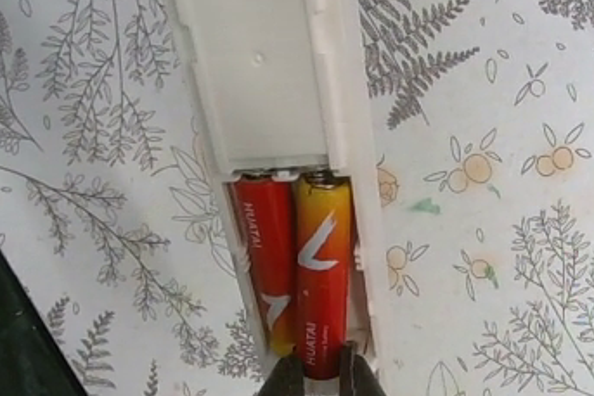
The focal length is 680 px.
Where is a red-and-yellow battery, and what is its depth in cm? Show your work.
Location: (322, 196)
Edges: (297, 274), (348, 274)
Size in the image = 348 − 297 = 51 px
Physical size ≈ 1.0 cm
Distance from the camera = focal length × physical size ÷ size in the image = 680 × 1.0 ÷ 51 = 13.3 cm
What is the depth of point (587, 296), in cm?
29.7
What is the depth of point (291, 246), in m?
0.133
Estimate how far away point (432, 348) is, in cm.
29.9
